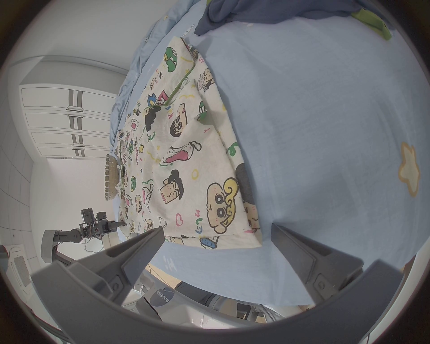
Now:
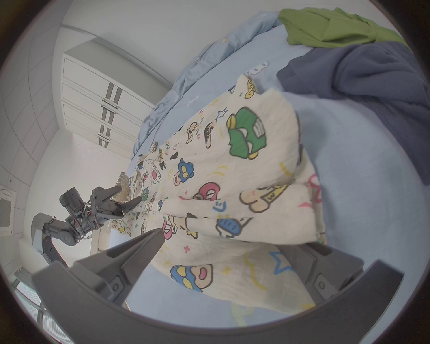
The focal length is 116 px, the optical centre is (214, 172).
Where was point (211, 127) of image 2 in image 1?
[163, 70]
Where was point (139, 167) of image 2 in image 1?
[120, 137]
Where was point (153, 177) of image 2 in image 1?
[134, 127]
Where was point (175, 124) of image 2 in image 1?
[141, 91]
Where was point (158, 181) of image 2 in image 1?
[138, 126]
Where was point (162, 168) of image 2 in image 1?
[139, 114]
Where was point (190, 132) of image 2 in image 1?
[152, 85]
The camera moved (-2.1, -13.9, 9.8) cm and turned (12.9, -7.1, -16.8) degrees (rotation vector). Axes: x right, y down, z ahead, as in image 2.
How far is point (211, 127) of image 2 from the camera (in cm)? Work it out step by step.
In image 1: (163, 70)
Lens distortion: too large to triangulate
Depth ~ 16.4 cm
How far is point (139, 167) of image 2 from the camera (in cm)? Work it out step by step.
In image 1: (120, 137)
Lens distortion: too large to triangulate
Depth ~ 39.9 cm
